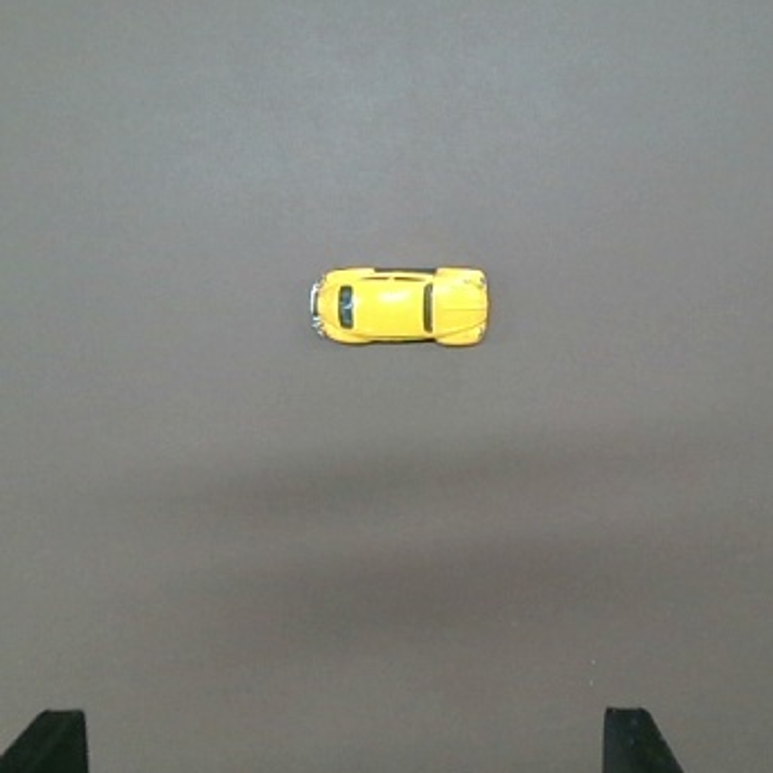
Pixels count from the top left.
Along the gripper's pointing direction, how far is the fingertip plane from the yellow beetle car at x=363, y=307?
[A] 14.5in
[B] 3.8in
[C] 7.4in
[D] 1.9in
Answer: A
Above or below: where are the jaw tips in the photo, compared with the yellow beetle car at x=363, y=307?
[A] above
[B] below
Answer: B
